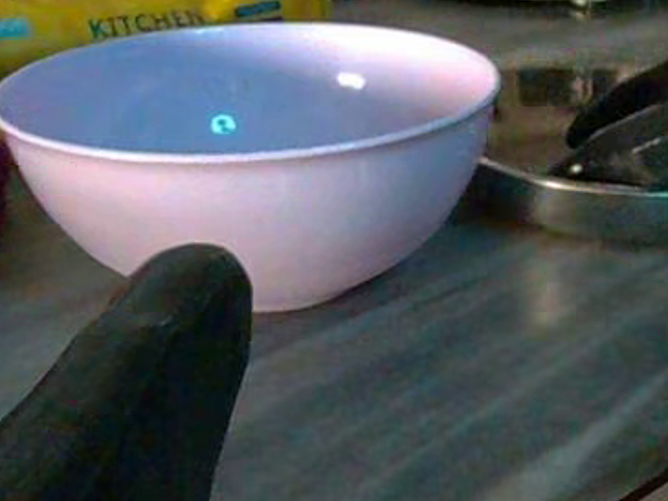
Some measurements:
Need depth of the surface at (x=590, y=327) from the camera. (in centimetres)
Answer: 20.4 cm
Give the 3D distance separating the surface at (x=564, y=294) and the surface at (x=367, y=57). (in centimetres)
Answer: 12.0 cm
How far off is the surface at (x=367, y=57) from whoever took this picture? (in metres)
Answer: 0.281 m
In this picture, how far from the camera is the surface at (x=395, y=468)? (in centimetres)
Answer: 16.5 cm
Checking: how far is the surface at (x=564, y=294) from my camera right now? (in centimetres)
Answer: 21.9 cm
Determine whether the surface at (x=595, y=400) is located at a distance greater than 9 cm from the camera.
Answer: yes
